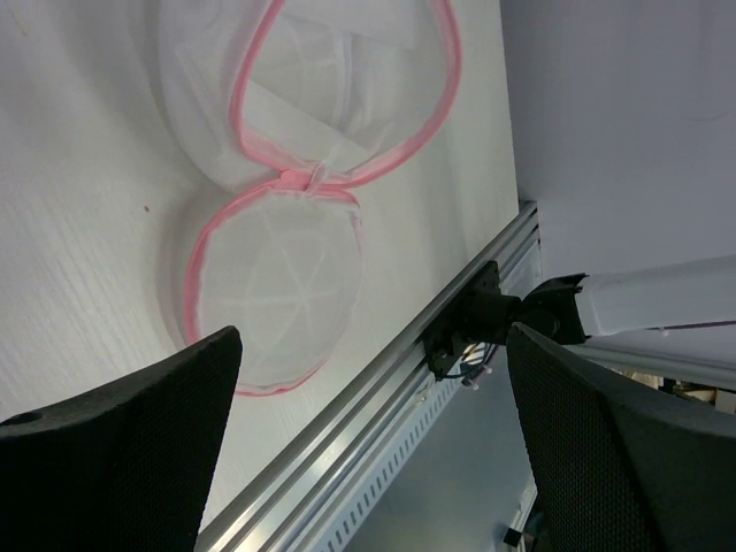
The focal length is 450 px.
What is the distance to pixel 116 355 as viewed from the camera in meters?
0.245

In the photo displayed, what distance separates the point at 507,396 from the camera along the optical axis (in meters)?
0.750

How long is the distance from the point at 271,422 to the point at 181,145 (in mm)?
206

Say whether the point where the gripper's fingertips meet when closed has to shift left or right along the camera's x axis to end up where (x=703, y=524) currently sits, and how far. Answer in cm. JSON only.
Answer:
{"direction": "right", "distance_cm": 4.7}

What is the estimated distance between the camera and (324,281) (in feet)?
1.103

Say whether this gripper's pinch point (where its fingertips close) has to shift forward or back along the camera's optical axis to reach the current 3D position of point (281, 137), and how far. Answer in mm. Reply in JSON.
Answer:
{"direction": "forward", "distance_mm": 108}

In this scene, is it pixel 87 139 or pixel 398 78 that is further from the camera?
pixel 398 78

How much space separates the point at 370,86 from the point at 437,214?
0.554 ft

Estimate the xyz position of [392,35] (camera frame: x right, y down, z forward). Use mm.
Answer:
(17, -228, 419)

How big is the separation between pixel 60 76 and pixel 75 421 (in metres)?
0.210

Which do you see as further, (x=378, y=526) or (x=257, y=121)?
(x=378, y=526)

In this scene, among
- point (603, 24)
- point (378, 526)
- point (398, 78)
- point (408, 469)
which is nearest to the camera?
point (398, 78)

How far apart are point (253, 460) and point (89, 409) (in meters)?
0.275

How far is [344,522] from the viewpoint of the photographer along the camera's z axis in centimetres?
41.8

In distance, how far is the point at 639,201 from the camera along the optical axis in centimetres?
69.5

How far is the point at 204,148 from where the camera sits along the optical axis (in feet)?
0.869

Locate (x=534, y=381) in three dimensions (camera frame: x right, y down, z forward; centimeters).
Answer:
(4.4, 2.8, 12.3)

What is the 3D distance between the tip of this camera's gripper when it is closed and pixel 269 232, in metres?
0.164

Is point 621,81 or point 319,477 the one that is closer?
point 319,477

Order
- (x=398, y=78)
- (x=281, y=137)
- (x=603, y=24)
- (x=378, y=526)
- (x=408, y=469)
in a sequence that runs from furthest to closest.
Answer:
1. (x=603, y=24)
2. (x=408, y=469)
3. (x=378, y=526)
4. (x=398, y=78)
5. (x=281, y=137)

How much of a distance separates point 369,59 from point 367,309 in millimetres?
225

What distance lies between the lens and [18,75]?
0.661ft

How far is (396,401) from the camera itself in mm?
476

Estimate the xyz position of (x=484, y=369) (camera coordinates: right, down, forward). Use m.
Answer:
(0.155, 0.128, 0.632)

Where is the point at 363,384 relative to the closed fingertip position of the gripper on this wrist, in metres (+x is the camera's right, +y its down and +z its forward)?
(-0.008, 0.083, 0.281)

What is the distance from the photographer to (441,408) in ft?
1.826

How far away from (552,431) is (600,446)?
0.081 ft
